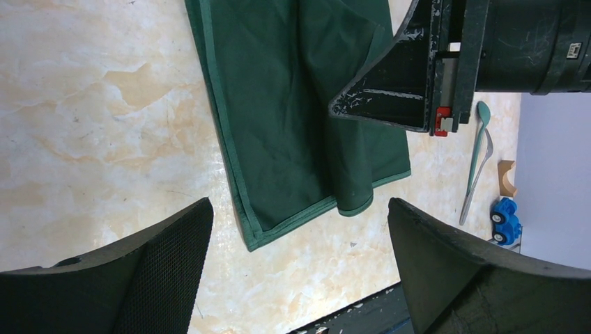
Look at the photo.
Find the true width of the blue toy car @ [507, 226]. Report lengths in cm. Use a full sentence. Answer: The breadth of the blue toy car @ [507, 226] is about 5.2 cm.
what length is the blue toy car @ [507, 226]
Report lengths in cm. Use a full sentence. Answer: In real life, the blue toy car @ [507, 226] is about 9.7 cm long.
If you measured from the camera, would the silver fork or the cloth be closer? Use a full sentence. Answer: Of the two, the silver fork and the cloth, the one nearest the camera is the cloth.
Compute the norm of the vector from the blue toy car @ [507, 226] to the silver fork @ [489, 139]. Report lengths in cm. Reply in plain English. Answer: Straight-line distance, the blue toy car @ [507, 226] to the silver fork @ [489, 139]: 18.7 cm.
